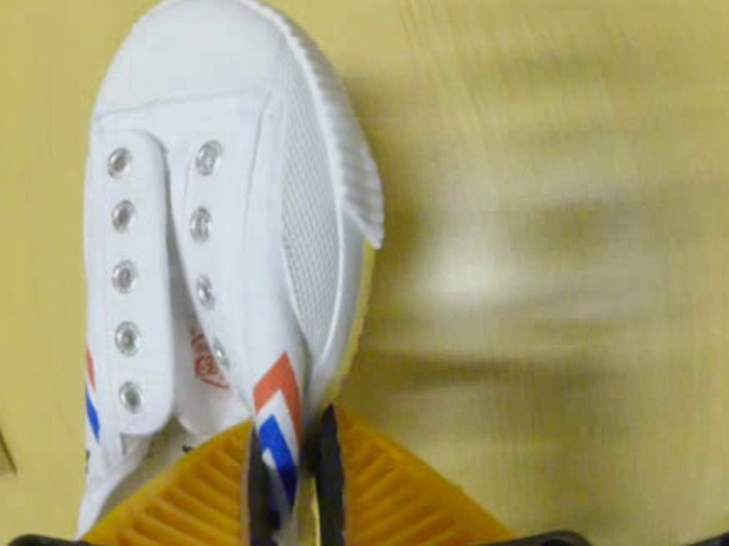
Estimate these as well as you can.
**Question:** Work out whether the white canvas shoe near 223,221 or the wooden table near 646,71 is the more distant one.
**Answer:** the wooden table

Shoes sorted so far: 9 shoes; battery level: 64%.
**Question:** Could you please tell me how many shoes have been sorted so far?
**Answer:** So far, 9 shoes have been sorted.

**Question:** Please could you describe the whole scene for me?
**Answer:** A white shoe with red and blue markings lies on a yellowish, wood-like surface that reflects some light. Orange ribbed gripper fingers with dark tips are at the bottom of the view, by the shoe's side.

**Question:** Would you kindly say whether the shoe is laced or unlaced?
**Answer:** The shoe is unlaced, with its eyelets empty.

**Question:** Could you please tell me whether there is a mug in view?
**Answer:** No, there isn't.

